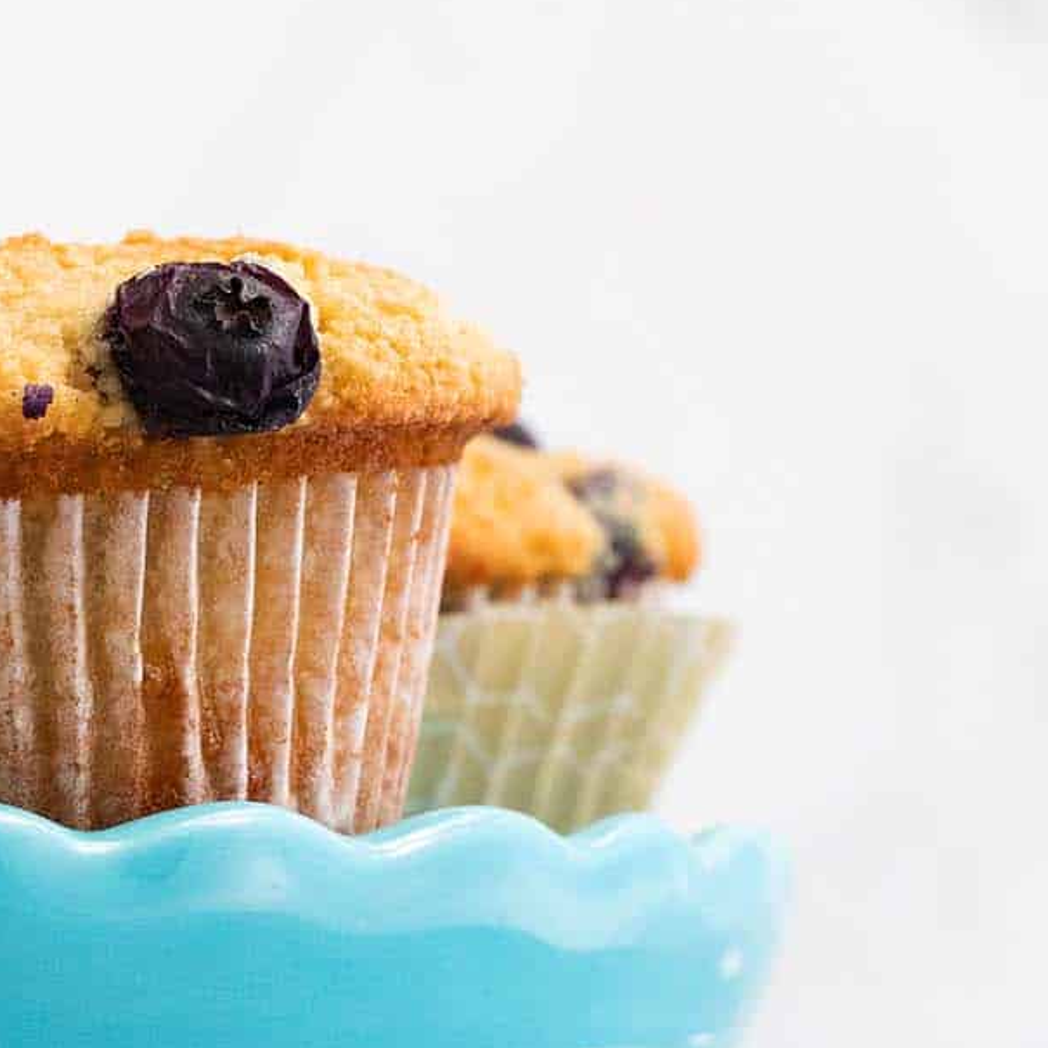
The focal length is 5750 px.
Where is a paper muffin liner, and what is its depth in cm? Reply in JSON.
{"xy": [23, 648], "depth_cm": 41.4}
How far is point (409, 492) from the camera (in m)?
0.42
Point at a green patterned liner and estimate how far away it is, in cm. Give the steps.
Pixel: (560, 705)
Edge pixels: (413, 757), (728, 652)
Size in pixels = √((728 - 413)² + (757 - 652)²) = 332 px
Real size ≈ 2.8 cm
Distance from the camera = focal length × real size / size in pixels = 5750 × 2.8 / 332 = 48.5 cm
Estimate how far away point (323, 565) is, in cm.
41.8
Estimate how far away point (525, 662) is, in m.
0.49
